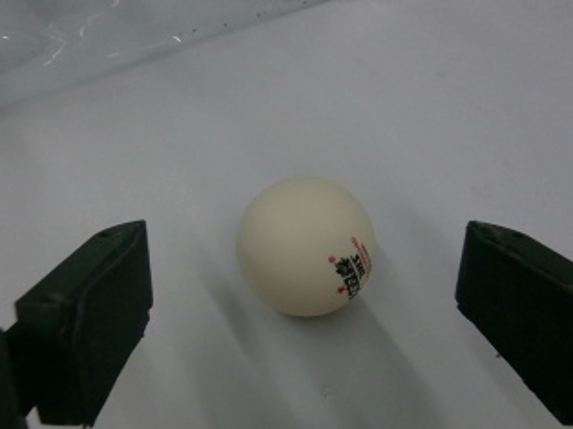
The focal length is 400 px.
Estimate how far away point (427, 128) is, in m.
0.16
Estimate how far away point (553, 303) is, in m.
0.07
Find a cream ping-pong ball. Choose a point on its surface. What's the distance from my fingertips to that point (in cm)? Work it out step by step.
Where the fingertips would meet: at (302, 249), depth ≈ 11.2 cm
Cream ping-pong ball: at (305, 238), depth ≈ 9.9 cm
Ahead = object depth - fingertip depth = 9.9 - 11.2 = -1.3 cm
Right of the fingertips ≈ 0.0 cm
Down from the fingertips ≈ -0.4 cm
Straight-line distance = sqrt(ahead^2 + right^2 + down^2) = sqrt((-1.3)^2 + 0.0^2 + (-0.4)^2) = 1.4 cm
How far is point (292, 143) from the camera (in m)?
0.16
